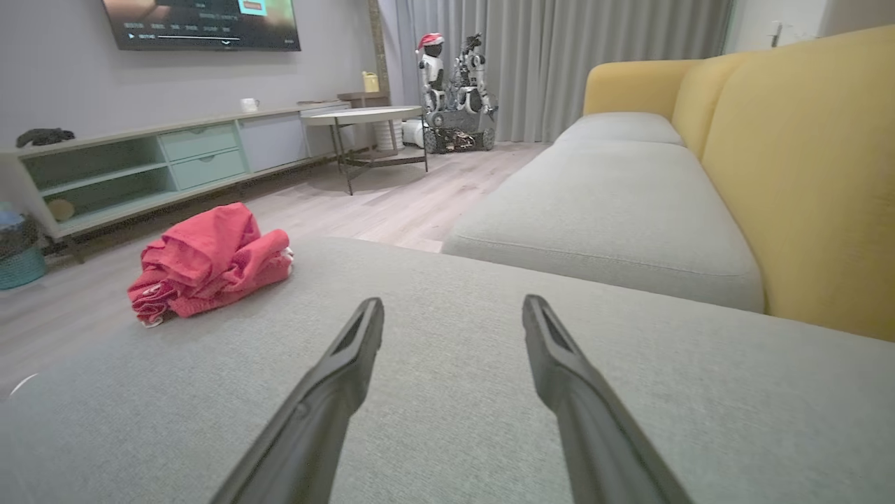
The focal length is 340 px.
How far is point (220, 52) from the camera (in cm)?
218.3
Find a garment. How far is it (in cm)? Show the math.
Location: (207, 262)
Endpoints: (187, 219), (224, 306)
Size in the image = √((224 - 187)² + (306 - 219)²) = 95 px
Physical size ≈ 11.5 cm
Distance from the camera = focal length · physical size / size in the image = 340 · 11.5 / 95 = 41.2 cm
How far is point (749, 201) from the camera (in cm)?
69.2
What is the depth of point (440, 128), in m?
3.31
